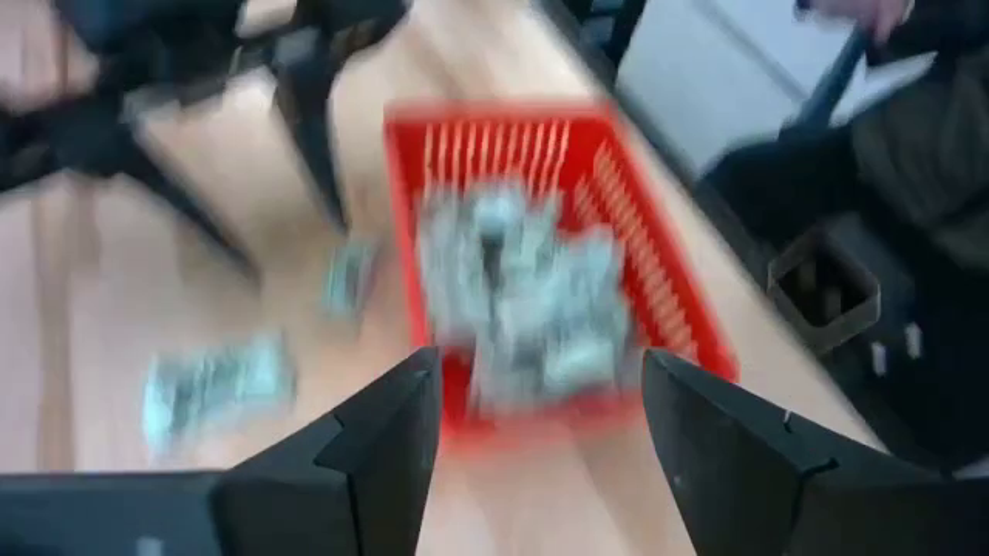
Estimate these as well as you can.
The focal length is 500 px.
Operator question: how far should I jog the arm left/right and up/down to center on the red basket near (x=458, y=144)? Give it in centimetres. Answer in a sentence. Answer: To aim the arm at the red basket, jog it 3.0cm left and 3.6cm up.
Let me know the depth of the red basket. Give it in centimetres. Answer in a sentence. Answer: The red basket appears at a camera distance of 24.1cm.
